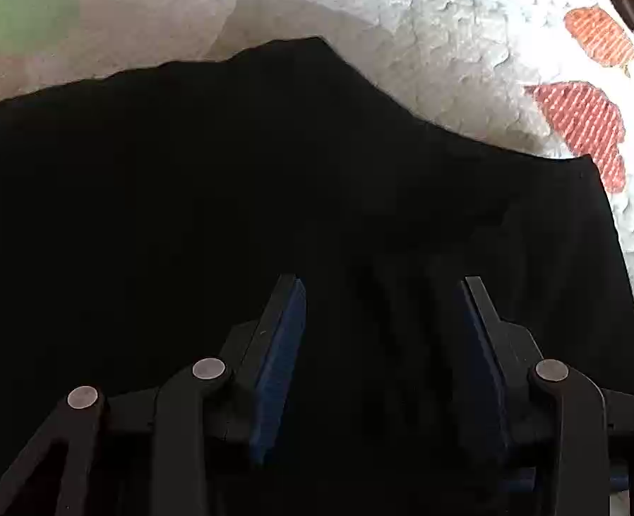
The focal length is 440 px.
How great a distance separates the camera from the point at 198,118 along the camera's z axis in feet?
0.459

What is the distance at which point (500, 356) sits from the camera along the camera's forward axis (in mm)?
82

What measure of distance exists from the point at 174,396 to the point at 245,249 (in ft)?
0.236

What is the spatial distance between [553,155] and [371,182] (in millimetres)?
134

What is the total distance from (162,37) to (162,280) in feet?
0.404

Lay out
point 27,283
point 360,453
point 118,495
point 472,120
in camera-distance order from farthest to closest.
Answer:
point 472,120 → point 360,453 → point 27,283 → point 118,495

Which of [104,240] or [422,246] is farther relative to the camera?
[422,246]

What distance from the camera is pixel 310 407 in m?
0.139

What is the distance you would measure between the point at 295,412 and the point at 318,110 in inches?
4.22

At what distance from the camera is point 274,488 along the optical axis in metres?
0.129

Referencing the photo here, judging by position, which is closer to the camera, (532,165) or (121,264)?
(121,264)

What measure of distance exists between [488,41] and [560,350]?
19.2 centimetres

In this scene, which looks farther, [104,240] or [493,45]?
[493,45]

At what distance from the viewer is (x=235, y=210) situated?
0.141m

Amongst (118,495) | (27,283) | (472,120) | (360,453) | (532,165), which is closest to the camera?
(118,495)

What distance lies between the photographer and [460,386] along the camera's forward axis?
0.503 feet

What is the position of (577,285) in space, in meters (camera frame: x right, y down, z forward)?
(0.114, 0.016, 0.168)

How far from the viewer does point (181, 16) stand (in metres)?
0.186

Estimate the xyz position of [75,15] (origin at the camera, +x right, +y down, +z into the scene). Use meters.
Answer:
(-0.128, -0.113, 0.171)

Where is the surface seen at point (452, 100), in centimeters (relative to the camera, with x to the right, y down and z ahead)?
(7.2, -8.4, 21.4)

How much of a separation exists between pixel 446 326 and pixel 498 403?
8.3 cm

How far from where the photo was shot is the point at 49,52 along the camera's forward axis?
16.2 centimetres

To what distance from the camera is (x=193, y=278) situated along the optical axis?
0.134 meters
